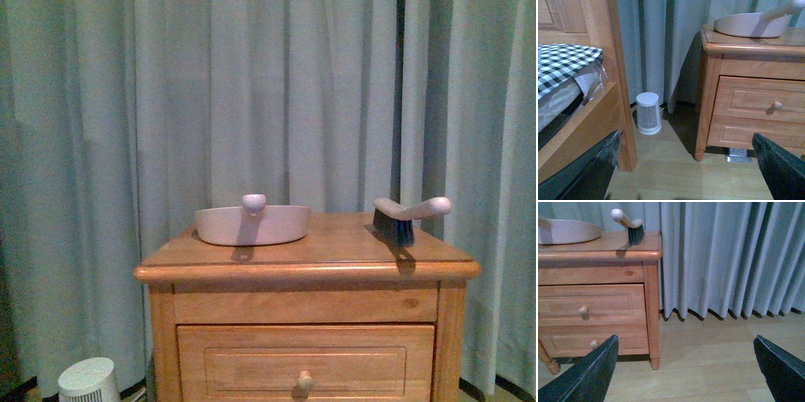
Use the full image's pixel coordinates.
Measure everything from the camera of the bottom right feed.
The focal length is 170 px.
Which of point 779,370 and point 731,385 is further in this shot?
point 731,385

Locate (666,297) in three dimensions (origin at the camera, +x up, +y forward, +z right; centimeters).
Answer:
(3.8, 89.3, -2.8)

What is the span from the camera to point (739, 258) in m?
0.809

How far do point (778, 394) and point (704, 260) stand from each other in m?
0.790

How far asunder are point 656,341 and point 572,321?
28.9 cm

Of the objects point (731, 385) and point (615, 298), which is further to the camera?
point (731, 385)

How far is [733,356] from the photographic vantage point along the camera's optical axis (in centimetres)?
79.7

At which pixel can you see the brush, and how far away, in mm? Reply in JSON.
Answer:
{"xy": [630, 224], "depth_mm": 472}

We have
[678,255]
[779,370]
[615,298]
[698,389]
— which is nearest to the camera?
[779,370]

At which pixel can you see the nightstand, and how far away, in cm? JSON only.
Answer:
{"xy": [601, 302], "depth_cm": 50.4}

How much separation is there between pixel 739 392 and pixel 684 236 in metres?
0.684

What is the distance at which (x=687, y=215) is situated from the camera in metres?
0.688

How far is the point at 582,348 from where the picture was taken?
23.80 inches

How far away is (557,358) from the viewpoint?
0.749 metres

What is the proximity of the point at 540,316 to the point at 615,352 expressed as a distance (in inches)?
22.23

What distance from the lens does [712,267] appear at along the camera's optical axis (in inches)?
32.67

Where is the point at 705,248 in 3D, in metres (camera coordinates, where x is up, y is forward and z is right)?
(0.264, 0.790, 0.162)

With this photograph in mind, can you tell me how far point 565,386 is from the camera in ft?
0.204

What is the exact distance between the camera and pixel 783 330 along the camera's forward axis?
94.9 centimetres
